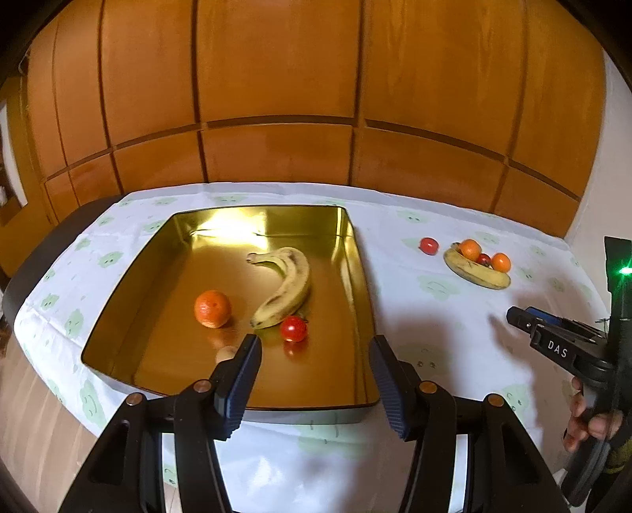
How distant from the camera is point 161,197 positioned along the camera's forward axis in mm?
506

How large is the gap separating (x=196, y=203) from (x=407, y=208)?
0.449 meters

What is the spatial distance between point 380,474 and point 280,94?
2.043ft

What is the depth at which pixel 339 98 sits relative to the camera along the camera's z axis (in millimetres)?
404

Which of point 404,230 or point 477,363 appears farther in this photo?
point 404,230

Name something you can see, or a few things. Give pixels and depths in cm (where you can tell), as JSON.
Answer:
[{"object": "banana", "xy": [286, 288], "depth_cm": 25.1}, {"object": "tomato", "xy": [293, 328], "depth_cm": 22.1}, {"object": "wooden panelled wall", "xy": [277, 99], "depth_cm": 41.7}, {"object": "small brown fruit", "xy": [226, 353]}, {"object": "gold-lined tin box", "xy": [354, 253], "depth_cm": 27.6}]

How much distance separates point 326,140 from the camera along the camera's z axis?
474mm

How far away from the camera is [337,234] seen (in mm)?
366

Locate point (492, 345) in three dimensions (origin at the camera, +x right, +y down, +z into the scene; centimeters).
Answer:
(22.5, 8.8, 23.4)

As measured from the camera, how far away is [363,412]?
0.488 feet

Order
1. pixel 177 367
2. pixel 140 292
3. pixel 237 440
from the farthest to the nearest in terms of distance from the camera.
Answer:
pixel 140 292 > pixel 177 367 > pixel 237 440

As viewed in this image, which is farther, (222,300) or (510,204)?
(510,204)

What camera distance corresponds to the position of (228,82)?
0.389 m

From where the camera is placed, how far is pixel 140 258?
258mm

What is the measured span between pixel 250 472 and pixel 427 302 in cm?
27.5

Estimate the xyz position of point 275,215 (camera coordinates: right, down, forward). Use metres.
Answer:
(-0.057, -0.089, 0.348)

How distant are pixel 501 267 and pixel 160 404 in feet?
1.528

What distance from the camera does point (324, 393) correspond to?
0.655 feet
